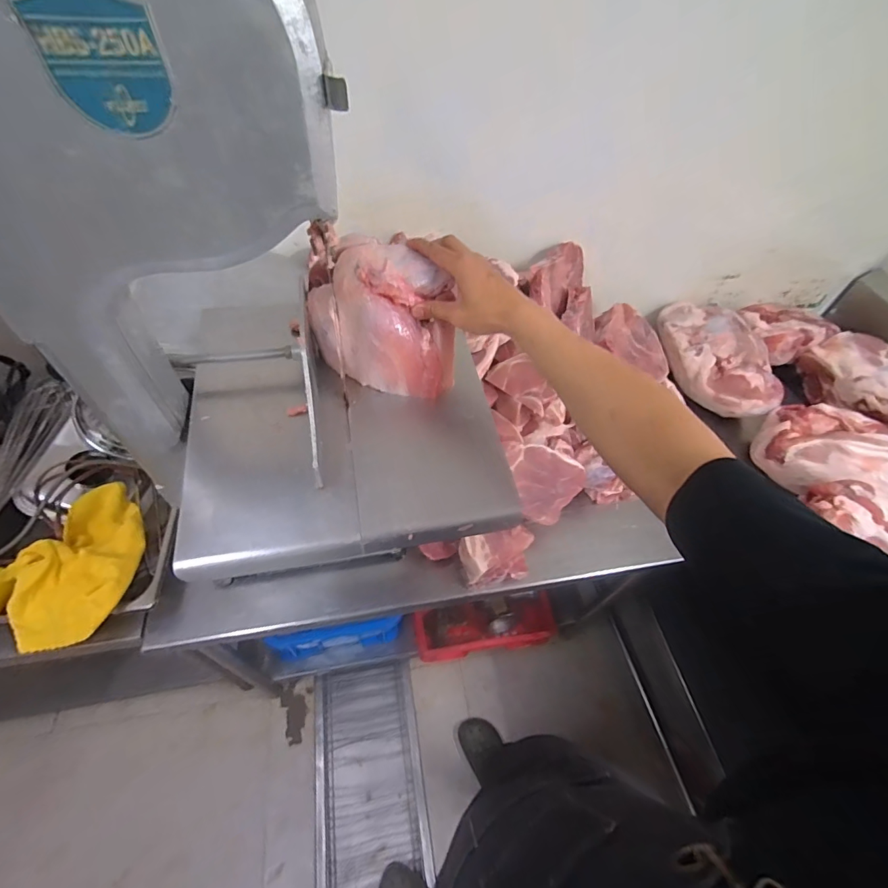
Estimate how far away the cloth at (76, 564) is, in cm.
71.9
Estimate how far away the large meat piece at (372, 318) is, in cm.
56.5
